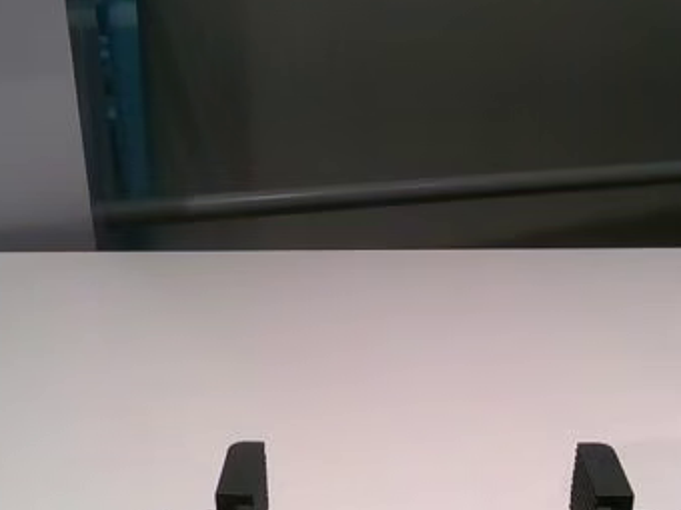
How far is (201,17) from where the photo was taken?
859 mm

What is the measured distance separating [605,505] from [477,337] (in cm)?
27.3

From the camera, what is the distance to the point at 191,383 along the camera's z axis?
1.241ft

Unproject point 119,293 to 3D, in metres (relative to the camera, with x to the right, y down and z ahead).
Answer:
(-0.129, 0.022, 0.466)

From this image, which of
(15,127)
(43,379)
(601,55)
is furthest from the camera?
(601,55)

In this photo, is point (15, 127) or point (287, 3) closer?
point (15, 127)

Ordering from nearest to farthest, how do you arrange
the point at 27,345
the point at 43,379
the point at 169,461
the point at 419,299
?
the point at 169,461, the point at 43,379, the point at 27,345, the point at 419,299

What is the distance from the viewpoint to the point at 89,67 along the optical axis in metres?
0.555

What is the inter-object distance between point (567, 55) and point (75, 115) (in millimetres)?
634

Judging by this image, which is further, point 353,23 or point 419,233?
point 419,233

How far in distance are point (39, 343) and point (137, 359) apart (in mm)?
57

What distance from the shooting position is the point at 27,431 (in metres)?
0.343

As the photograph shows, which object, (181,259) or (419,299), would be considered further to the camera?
(181,259)

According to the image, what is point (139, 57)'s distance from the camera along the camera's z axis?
2.836 feet

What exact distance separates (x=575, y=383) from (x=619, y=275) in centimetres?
14.3

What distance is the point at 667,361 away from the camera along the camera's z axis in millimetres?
396

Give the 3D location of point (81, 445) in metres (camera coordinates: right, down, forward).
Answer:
(-0.108, 0.080, 0.334)

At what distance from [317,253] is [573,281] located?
166 millimetres

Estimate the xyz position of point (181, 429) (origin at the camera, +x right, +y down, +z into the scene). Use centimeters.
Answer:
(-6.9, 7.6, 34.4)

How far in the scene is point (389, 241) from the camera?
3.268 feet

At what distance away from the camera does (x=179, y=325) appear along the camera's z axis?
0.432m

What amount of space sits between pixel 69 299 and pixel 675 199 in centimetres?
84.4

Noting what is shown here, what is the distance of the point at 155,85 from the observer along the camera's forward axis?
2.894 feet
